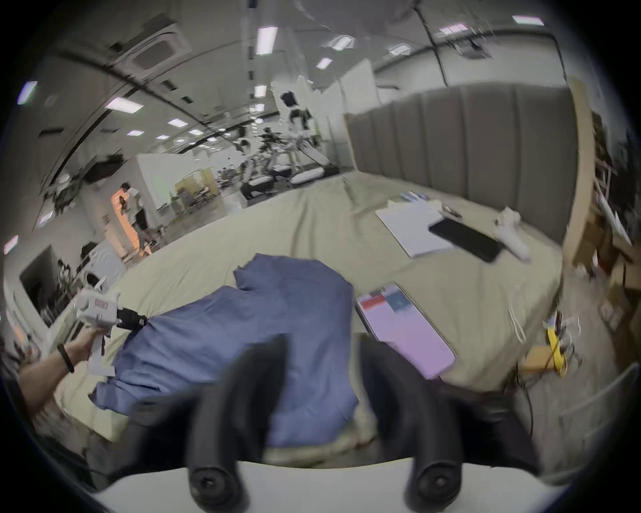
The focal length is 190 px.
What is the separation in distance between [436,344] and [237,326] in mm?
288

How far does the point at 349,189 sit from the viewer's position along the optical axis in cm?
77.7

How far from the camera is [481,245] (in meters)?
0.284

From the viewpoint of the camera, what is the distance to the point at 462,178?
423 millimetres

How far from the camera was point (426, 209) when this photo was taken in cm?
44.8

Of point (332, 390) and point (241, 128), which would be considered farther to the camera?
point (241, 128)

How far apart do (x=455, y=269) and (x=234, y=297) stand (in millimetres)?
403

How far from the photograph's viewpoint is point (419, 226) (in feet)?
1.289

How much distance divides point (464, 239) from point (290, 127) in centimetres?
265.1

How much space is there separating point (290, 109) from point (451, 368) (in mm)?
2834

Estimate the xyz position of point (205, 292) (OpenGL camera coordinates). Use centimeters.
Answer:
(-28.3, -8.7, -40.8)

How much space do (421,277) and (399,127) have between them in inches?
24.36

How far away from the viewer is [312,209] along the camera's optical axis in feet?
2.228

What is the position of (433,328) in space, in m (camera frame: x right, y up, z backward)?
(0.141, -0.089, -0.199)

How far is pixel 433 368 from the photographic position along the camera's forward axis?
0.520 ft

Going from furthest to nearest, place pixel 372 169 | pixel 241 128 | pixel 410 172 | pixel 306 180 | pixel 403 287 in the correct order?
pixel 241 128 → pixel 306 180 → pixel 372 169 → pixel 410 172 → pixel 403 287

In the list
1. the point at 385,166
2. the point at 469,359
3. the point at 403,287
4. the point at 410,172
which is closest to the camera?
the point at 469,359

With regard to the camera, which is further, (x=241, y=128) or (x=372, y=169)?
(x=241, y=128)

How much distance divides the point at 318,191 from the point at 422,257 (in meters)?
0.697

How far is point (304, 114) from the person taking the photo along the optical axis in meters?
2.022

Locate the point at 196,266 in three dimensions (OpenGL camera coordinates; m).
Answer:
(-0.418, -0.032, -0.555)

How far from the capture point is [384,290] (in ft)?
0.906

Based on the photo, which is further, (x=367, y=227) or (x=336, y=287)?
(x=367, y=227)
